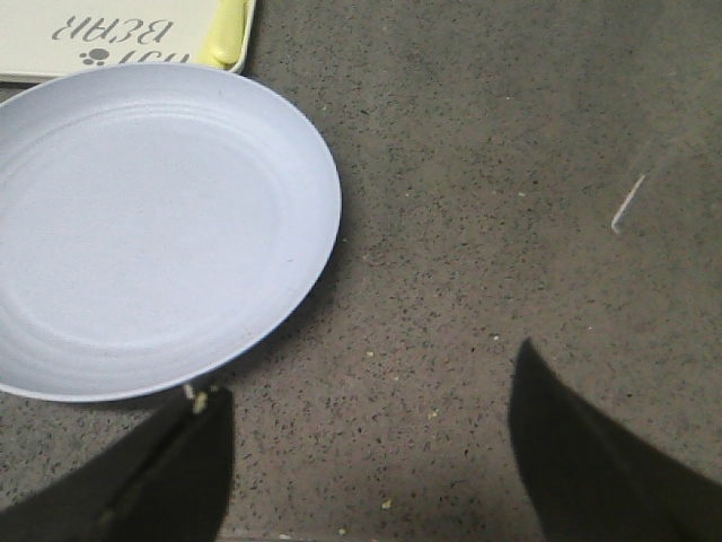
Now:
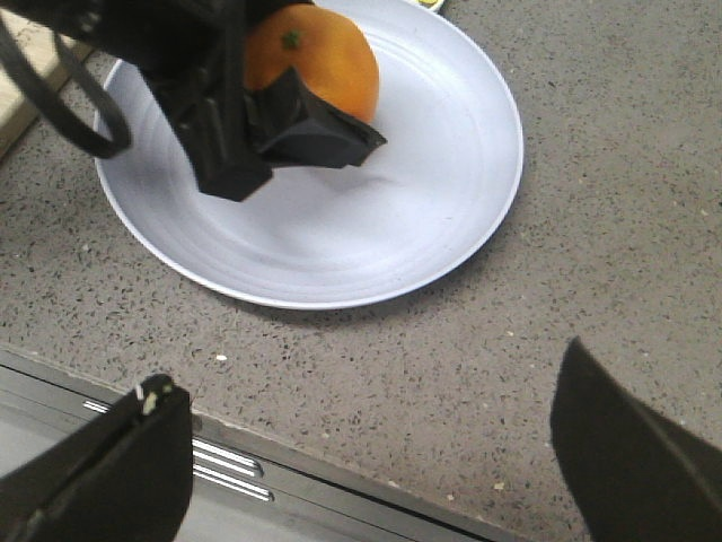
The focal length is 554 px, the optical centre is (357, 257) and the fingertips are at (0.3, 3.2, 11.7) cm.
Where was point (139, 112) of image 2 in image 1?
out of view
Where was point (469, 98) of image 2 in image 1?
[285, 143]
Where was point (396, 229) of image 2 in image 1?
[241, 285]
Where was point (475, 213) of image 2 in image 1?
[311, 250]
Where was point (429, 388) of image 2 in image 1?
[302, 431]
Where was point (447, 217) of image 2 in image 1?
[287, 260]
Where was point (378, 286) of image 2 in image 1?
[229, 345]
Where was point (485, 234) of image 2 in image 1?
[321, 266]
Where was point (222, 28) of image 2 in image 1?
out of view
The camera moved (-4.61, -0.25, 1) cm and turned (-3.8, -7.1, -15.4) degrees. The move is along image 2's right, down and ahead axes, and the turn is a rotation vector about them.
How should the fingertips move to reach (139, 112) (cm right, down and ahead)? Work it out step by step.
Same point in image 1: out of view, so can't triangulate
Estimated depth ≈ 31.2 cm
Right of the camera = (x - centre x) · depth / focal length = (139 - 357) · 31.2 / 554 = -12.3 cm
Down from the camera = (y - centre y) · depth / focal length = (112 - 257) · 31.2 / 554 = -8.2 cm
Offset = (right, down, depth) - fingertips = (-12.3, -8.2, 31.2) - (0.3, 3.2, 11.7) = (-12.6, -11.4, 19.5) cm
Would the fingertips close on that exact spot? no
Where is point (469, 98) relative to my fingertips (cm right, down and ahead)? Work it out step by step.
Same point in image 1: (285, 143)
Lens distortion: small
Without the rotation = (285, 143) rotated by (3.8, 7.1, 15.4) degrees = (391, 99)
Parallax in x = 391 - 469 = -78 px
Pixels from centre = 391 - 357 = 34 px
Depth = (focal length · move right - pixels from centre · move ahead) / parallax = (554 · (-4.61) - 34 · 1) / (-78) = (-2553.94 - 34) / (-78) = -2587.94 / (-78) = 33.2 cm
Right of the camera = (x - centre x) · depth / focal length = (469 - 357) · 33.2 / 554 = 6.7 cm
Down from the camera = (y - centre y) · depth / focal length = (98 - 257) · 33.2 / 554 = -9.5 cm
Offset = (right, down, depth) - fingertips = (6.7, -9.5, 33.2) - (0.3, 3.2, 11.7) = (6.4, -12.7, 21.5) cm
Would the fingertips close on that exact spot? no
